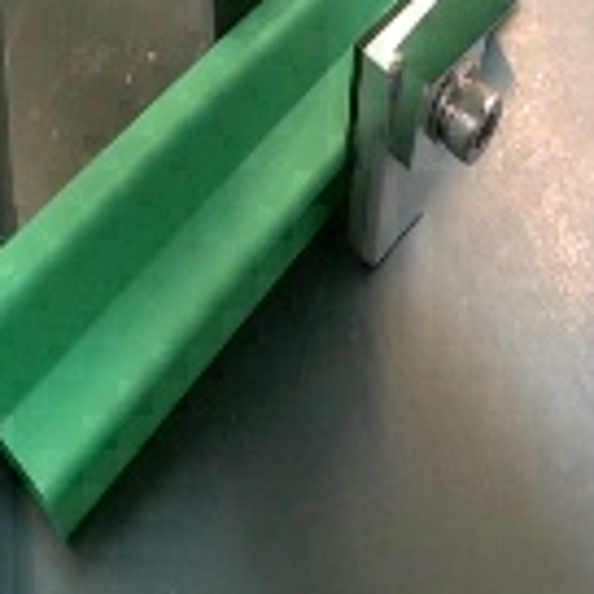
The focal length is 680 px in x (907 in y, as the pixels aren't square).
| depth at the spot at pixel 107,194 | 110 millimeters |
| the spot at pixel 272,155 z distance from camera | 130 millimeters |
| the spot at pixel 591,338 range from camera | 134 millimeters |
